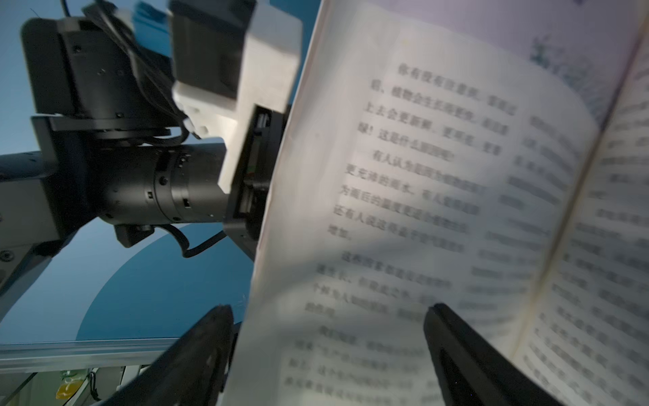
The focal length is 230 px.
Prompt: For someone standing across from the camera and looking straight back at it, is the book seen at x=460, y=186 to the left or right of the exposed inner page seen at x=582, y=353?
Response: right

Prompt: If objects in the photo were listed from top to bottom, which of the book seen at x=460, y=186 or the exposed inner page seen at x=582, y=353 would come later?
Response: the exposed inner page

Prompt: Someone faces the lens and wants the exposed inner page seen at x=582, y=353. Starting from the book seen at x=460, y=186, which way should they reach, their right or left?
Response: left

